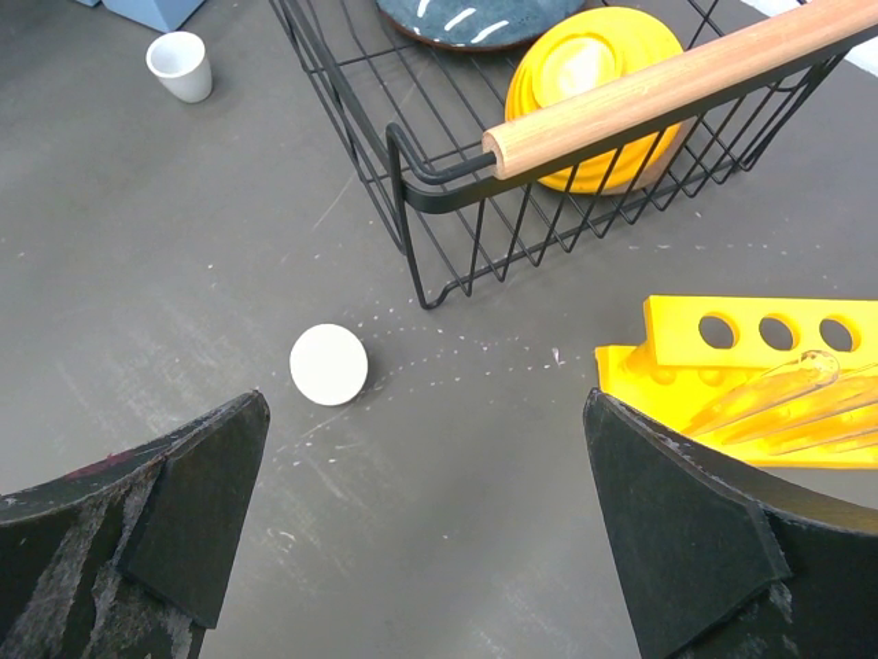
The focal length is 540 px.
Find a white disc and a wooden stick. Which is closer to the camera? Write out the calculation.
White disc: at (327, 357), depth ≈ 35.0 cm
Wooden stick: at (596, 116), depth ≈ 19.4 cm
Depths: 19.4 < 35.0
Closer to the camera: wooden stick
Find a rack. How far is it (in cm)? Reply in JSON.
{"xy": [449, 175], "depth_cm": 19.0}
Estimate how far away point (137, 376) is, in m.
0.362
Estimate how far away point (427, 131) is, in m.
0.429
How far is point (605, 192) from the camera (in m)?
0.376
